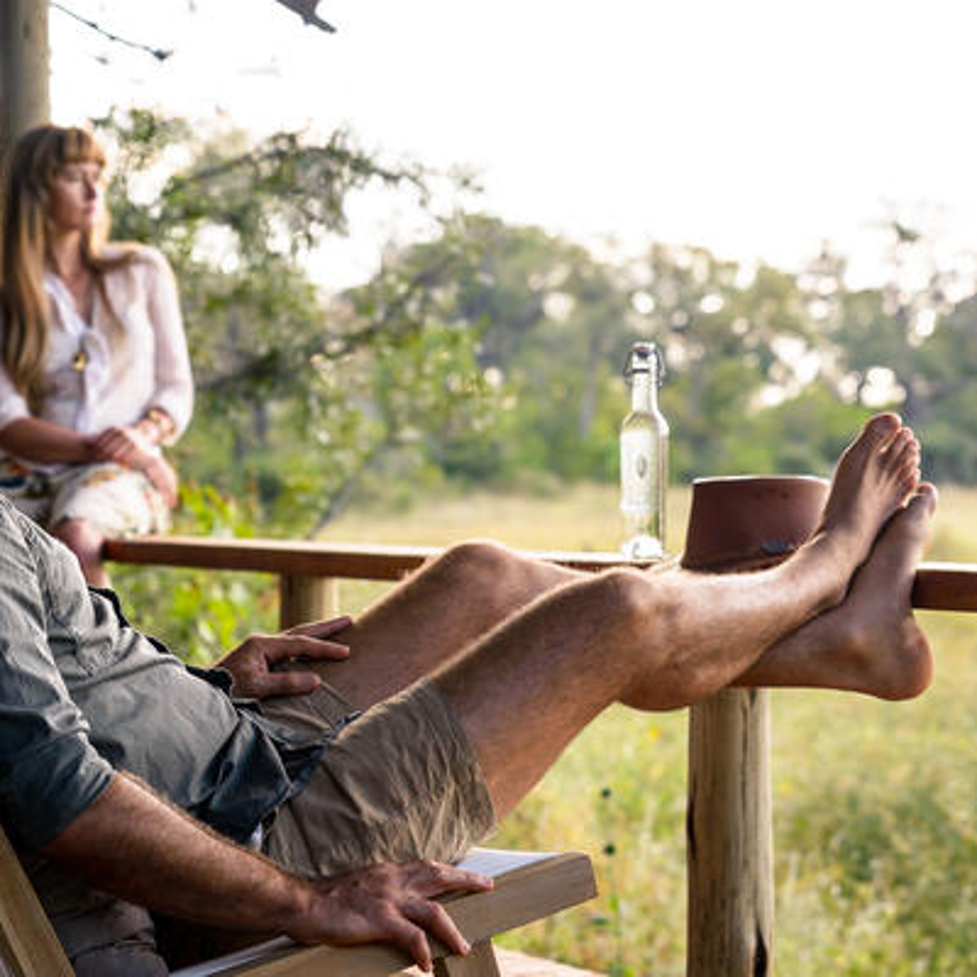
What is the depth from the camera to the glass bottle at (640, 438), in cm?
265.8
